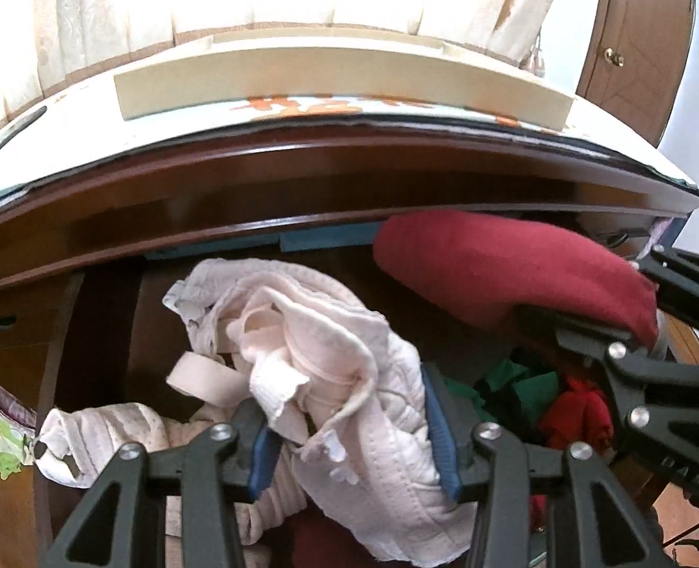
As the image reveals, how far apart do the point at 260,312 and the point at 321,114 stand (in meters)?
0.085

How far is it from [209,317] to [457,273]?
10.1cm

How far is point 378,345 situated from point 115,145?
0.477ft

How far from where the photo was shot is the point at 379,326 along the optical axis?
98mm

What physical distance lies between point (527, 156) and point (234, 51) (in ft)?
0.546

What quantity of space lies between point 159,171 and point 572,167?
0.234 metres

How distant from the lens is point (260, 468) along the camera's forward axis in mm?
70

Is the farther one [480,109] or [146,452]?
[480,109]

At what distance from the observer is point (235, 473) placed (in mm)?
65

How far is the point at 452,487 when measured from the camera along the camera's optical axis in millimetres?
65

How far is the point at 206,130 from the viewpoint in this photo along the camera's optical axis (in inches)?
4.43

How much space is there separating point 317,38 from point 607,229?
413mm

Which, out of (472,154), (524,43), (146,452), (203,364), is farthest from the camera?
(524,43)

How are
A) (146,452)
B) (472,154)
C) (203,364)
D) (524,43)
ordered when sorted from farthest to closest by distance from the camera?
(524,43)
(472,154)
(203,364)
(146,452)

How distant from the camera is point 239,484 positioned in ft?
0.205

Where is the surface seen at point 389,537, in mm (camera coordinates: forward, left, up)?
(79, -13, -83)

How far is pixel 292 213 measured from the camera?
0.506 feet

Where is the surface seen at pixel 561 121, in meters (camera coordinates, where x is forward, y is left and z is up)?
(0.171, -0.153, 0.119)

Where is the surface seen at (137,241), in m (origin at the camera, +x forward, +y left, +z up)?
(0.140, 0.111, 0.023)

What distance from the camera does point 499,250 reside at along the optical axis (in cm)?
11.0

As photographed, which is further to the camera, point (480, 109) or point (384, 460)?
point (480, 109)

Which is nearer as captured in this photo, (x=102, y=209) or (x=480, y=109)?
(x=102, y=209)

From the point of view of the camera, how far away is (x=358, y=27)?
49.2cm
